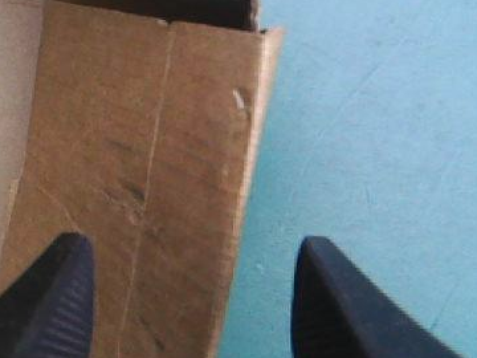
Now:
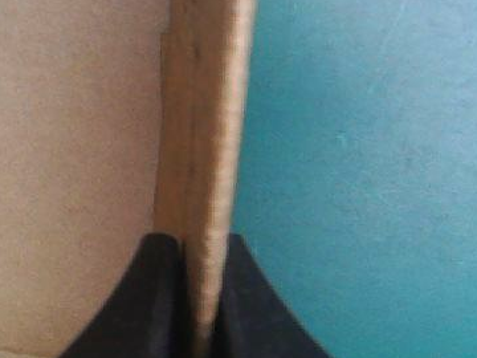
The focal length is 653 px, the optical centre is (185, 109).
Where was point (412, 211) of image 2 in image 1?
hidden
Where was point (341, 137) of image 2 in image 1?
[259, 265]
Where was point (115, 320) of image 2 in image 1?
on the gripper
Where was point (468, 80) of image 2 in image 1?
[351, 225]
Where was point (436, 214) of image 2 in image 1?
hidden
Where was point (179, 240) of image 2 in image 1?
on the gripper
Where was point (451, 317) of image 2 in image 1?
out of view
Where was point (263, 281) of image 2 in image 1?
on the gripper
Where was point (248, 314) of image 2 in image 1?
on the gripper
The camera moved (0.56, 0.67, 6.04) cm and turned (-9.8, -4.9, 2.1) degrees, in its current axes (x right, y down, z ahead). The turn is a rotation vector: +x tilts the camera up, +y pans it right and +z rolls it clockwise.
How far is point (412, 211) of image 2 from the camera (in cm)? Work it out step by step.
Same point in image 1: hidden, so can't triangulate
Depth ~ 19.3 cm
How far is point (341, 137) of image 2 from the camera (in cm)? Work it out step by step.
Same point in image 1: (259, 265)
Lens distortion: small
Corrected for the turn = (259, 265) rotated by (9.8, 4.9, -2.1) degrees = (317, 148)
Shift in x = 317 - 341 = -24 px
Pixels from centre = 317 - 185 = 132 px
Depth = (focal length * move right - pixels from centre * move ahead) / shift = (653 * 0.56 - 132 * 6.04) / (-24) = (365.68 - 797.28) / (-24) = -431.6 / (-24) = 18.0 cm
